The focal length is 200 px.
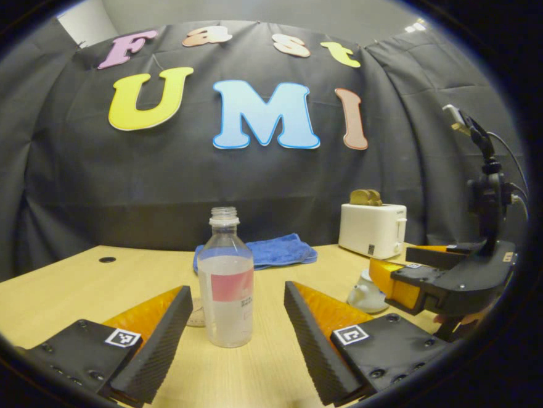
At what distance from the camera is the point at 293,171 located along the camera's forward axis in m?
0.676

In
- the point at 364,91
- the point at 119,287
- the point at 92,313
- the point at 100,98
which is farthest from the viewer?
the point at 364,91

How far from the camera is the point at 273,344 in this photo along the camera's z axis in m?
0.210

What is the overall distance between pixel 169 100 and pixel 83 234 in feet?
2.327

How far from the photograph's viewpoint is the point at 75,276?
28.3 cm

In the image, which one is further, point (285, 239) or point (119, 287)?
point (285, 239)

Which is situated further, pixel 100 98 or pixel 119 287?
pixel 100 98

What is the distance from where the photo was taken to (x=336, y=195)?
28.54 inches

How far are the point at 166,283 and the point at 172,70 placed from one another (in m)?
0.871

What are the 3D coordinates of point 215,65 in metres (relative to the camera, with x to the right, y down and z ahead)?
(-0.191, -0.647, 0.592)

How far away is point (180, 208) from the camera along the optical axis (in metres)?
0.600

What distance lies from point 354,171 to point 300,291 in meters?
0.728

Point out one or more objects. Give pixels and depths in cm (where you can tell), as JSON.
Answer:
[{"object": "blue towel", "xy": [270, 250], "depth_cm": 59.4}, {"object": "round coaster", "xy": [196, 315], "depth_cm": 26.3}, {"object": "water bottle", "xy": [225, 277]}, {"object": "teapot", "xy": [366, 294], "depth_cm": 26.5}, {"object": "white toaster", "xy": [372, 229], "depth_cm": 54.8}, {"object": "wooden table", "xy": [53, 289]}]

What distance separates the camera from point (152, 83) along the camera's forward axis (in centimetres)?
54.2

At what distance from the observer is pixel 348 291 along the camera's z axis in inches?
14.15

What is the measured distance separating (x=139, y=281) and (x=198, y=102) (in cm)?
68.2

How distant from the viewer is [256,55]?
627mm

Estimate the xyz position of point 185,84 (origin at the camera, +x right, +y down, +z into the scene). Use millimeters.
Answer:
(-301, -525, 573)
